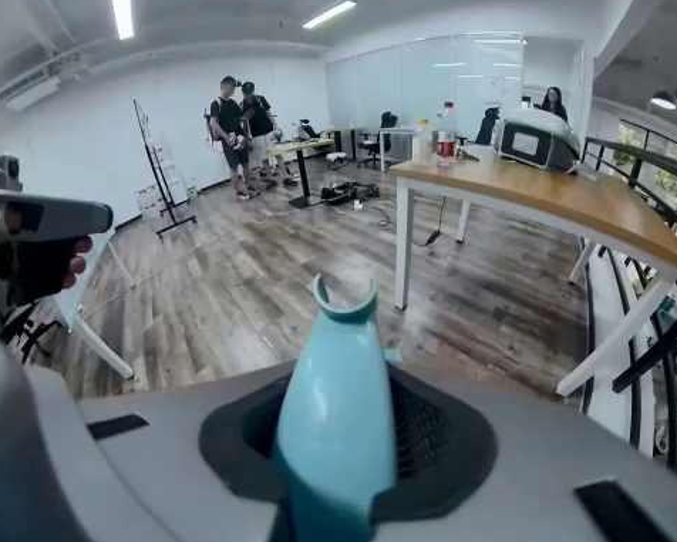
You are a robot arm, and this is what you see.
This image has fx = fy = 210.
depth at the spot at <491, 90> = 7.2 feet
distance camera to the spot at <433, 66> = 8.5 feet
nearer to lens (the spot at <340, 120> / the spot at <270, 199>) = the spot at <270, 199>
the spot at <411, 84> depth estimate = 9.9 feet
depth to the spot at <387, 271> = 4.8 feet
